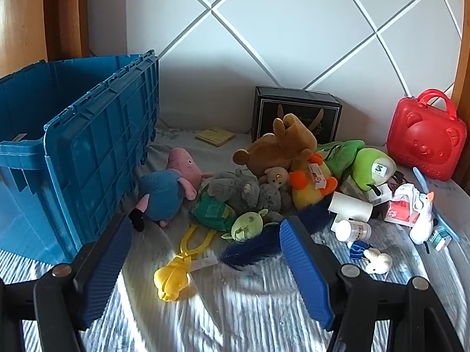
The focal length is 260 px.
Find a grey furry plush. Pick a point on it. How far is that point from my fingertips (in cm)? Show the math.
Where the fingertips would meet: at (205, 222), depth: about 12.9 cm
Grey furry plush: at (238, 189), depth: about 54.5 cm
Forward = object depth - fingertip depth = 54.5 - 12.9 = 41.6 cm
Right of the fingertips: about 7.2 cm
Down from the fingertips: about 4.6 cm
Total distance = sqrt(forward^2 + right^2 + down^2) = sqrt(41.6^2 + 7.2^2 + 4.6^2) = 42.5 cm
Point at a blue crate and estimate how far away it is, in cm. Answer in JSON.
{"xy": [41, 195], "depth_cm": 30.0}
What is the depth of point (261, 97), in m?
0.78
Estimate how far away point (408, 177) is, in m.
0.70
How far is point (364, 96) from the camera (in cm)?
84.6
